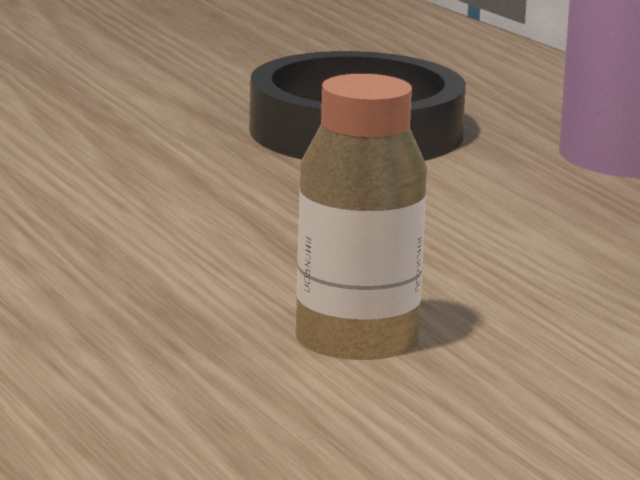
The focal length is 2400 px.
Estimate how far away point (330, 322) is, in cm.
81.4
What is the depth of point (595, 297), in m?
0.88
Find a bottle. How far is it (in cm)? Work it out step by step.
Position in the image: (361, 223)
Edges: (356, 359), (367, 74)
Size in pixels = sqrt((367 - 356)^2 + (359 - 74)^2) = 285 px
True size ≈ 9.7 cm
Distance from the camera = focal length * true size / size in pixels = 2400 * 9.7 / 285 = 81.7 cm
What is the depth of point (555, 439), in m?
0.76
